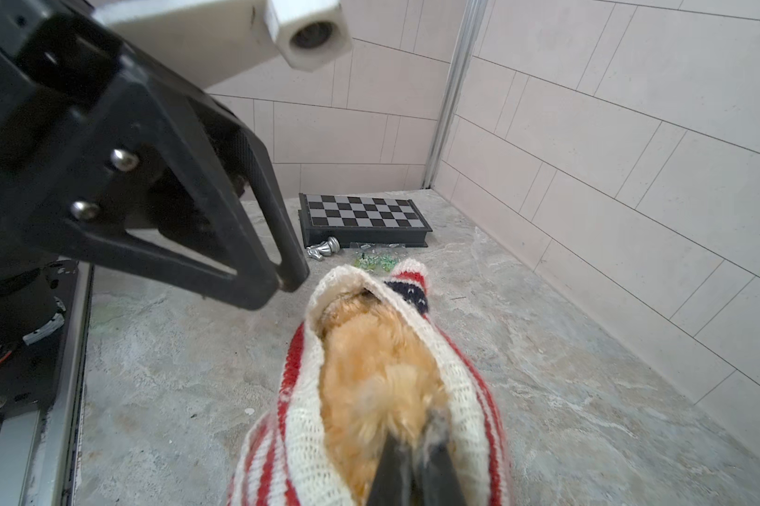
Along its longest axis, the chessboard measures 251 mm.
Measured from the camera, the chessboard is 601 mm away.
